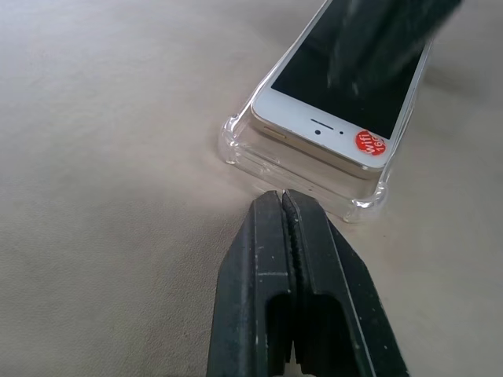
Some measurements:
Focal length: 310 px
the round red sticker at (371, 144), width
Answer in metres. 0.011 m.
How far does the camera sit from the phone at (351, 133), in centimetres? 11.1 cm.
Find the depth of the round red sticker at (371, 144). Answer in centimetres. 10.9 cm.
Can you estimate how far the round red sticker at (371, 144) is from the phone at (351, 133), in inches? 0.3 in.
